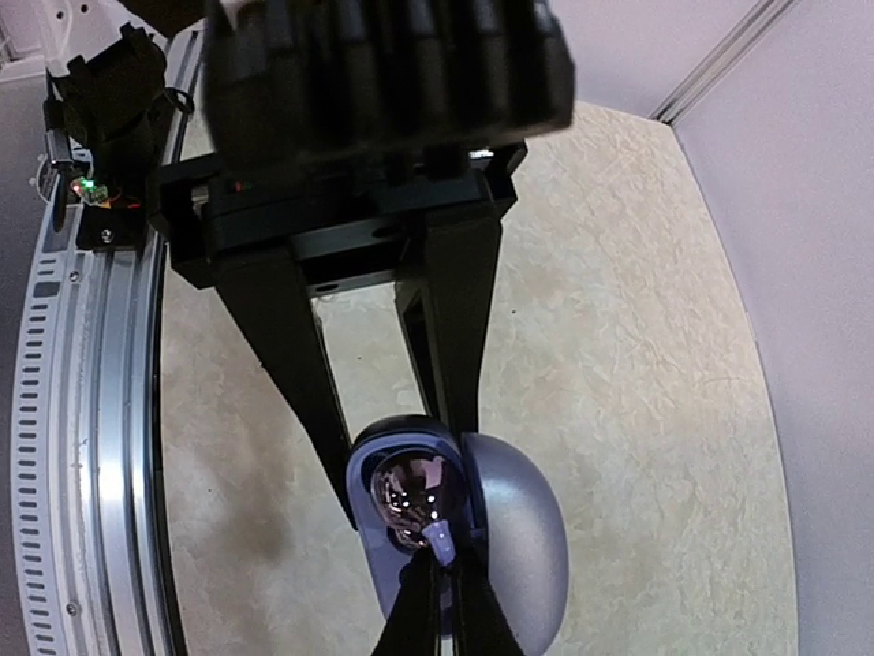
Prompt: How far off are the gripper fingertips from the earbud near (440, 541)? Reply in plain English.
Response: Measured at the fingertips, my distance to the earbud near (440, 541) is 16 millimeters.

